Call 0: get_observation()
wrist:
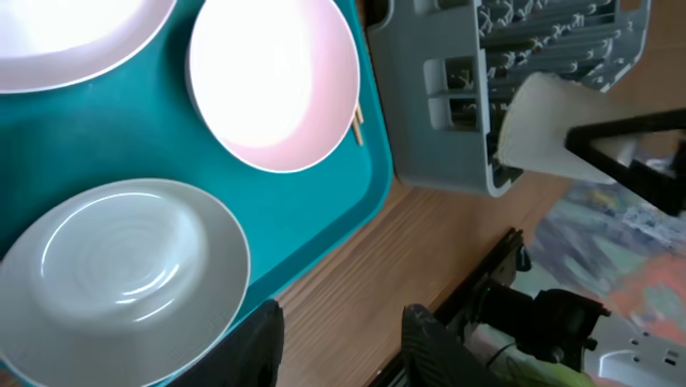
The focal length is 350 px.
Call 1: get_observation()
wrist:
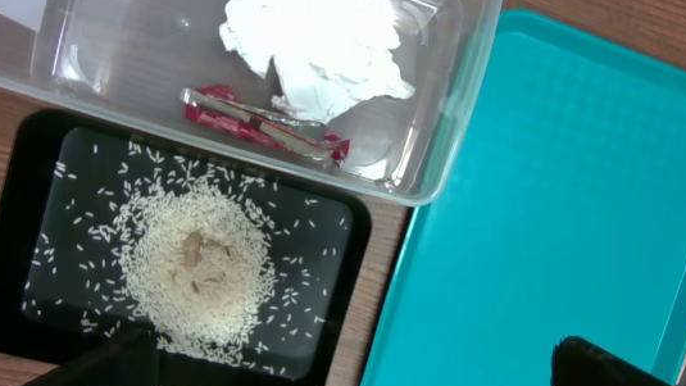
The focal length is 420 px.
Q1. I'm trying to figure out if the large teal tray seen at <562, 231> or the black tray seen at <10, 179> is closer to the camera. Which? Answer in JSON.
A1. {"result": "black tray"}

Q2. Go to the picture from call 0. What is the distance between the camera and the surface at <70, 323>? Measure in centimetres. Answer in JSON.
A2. {"result_cm": 20}

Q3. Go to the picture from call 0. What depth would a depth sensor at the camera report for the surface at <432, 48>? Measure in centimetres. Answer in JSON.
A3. {"result_cm": 28}

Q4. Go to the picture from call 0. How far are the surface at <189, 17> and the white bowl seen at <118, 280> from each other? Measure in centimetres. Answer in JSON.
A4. {"result_cm": 17}

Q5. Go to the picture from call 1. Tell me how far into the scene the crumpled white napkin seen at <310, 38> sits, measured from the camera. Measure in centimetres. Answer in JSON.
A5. {"result_cm": 32}

